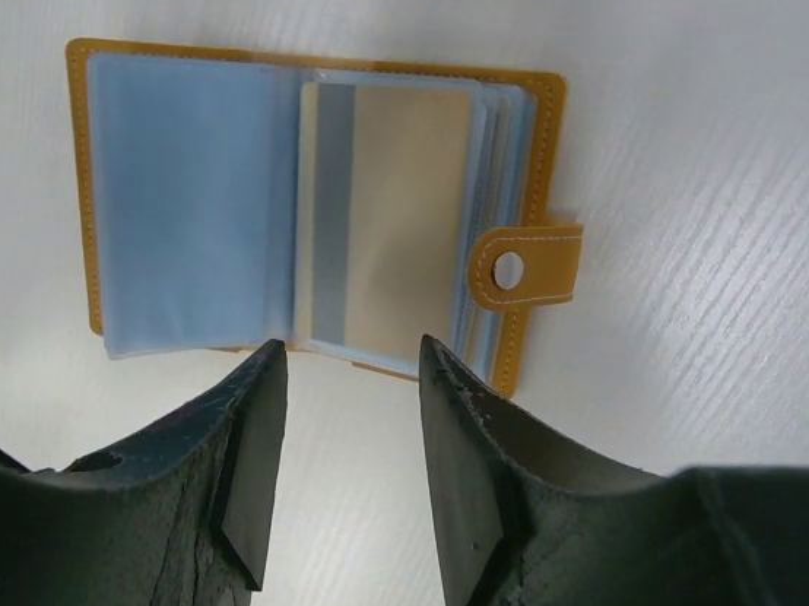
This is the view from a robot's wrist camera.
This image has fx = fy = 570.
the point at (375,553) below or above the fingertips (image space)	below
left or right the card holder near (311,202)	left
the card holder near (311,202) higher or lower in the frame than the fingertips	higher
